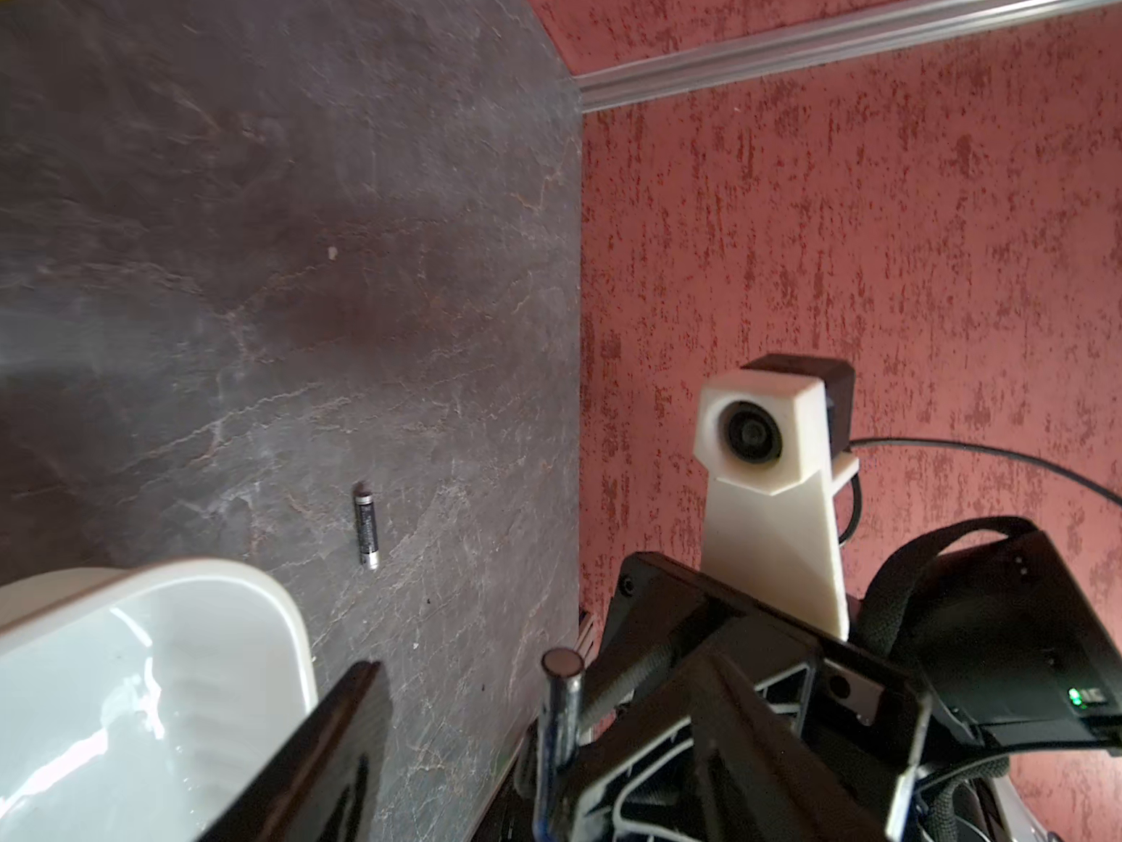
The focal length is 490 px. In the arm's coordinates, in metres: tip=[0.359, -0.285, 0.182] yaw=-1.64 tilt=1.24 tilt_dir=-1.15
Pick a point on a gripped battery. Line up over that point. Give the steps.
Gripped battery: at (558, 698)
Spot straight below the gripper: (47, 573)
Gap right in the image ≈ 0.009 m
Gap up in the image ≈ -0.007 m
Image right, in the arm's axes = (cos(yaw), sin(yaw)) = (cos(-1.64), sin(-1.64)) = (-0.069, -0.998)
Image up, in the arm's axes = (-sin(yaw), cos(yaw)) = (0.998, -0.069)
Move = gap right × image right + gap up × image up = 0.009 × (-0.069, -0.998) + (-0.007) × (0.998, -0.069) = (-0.008, -0.008) m
Target = tip + move = (0.359, -0.285) + (-0.008, -0.008) = (0.351, -0.293) m
Length of the move = √((-0.008)² + (-0.008)²) = 0.011 m
Lined up before the move (within 0.02 m)? 0.011 < 0.02, so yes
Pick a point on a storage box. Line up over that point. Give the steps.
Storage box: at (134, 585)
Spot straight below the gripper: (47, 573)
Gap right in the image ≈ -0.013 m (measured in the arm's xy plane; from this camera angle, the point appears right of the landing spot)
Gap up in the image ≈ 0.009 m (measured in the arm's xy plane; from this camera angle, the point appears below the landing spot)
Image right, in the arm's axes = (cos(yaw), sin(yaw)) = (cos(-1.64), sin(-1.64)) = (-0.069, -0.998)
Image up, in the arm's axes = (-sin(yaw), cos(yaw)) = (0.998, -0.069)
Move = gap right × image right + gap up × image up = -0.013 × (-0.069, -0.998) + 0.009 × (0.998, -0.069) = (0.010, 0.012) m
Target = tip + move = (0.359, -0.285) + (0.010, 0.012) = (0.369, -0.273) m
Length of the move = √(0.010² + 0.012²) = 0.016 m
Lined up before the move (within 0.02 m)? 0.016 < 0.02, so yes
